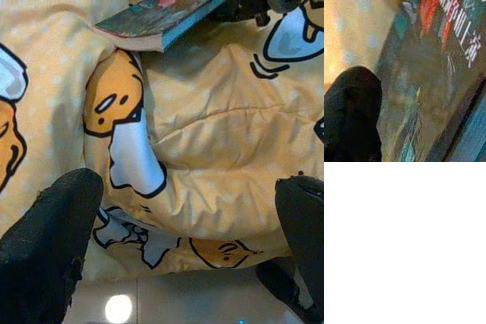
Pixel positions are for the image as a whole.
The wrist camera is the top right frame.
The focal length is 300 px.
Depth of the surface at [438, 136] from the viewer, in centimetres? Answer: 8.7 centimetres
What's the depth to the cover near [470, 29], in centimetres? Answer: 8.2 centimetres
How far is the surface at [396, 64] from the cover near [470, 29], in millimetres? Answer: 87 millimetres
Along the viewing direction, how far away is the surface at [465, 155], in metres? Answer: 0.077 metres
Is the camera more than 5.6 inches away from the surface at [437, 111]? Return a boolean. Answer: false
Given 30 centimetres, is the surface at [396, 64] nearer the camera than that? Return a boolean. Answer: true
